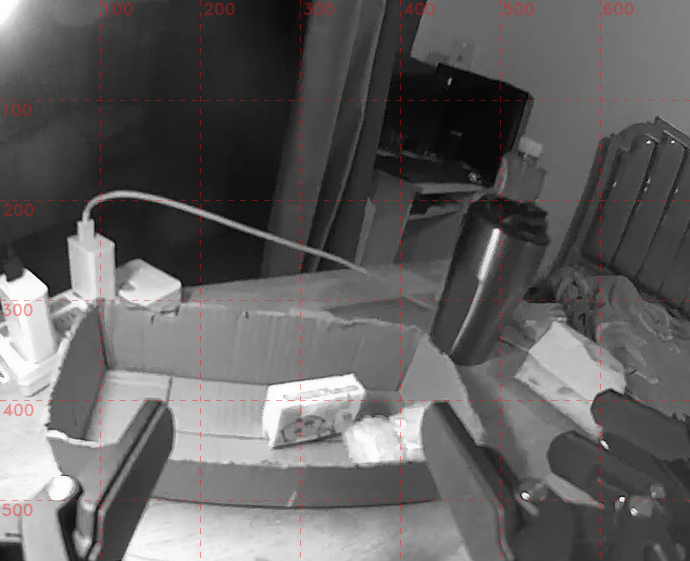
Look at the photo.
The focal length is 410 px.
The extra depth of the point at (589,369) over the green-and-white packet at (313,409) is 10.1cm.
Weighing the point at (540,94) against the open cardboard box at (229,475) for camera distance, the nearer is the open cardboard box at (229,475).
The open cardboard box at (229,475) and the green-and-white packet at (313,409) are 8.0cm apart.
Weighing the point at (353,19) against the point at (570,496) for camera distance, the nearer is the point at (570,496).
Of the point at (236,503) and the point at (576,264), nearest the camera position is the point at (236,503).
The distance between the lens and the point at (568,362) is 36.6cm.
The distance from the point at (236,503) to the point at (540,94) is 208.5cm.
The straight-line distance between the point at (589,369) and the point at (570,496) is 13.2cm.
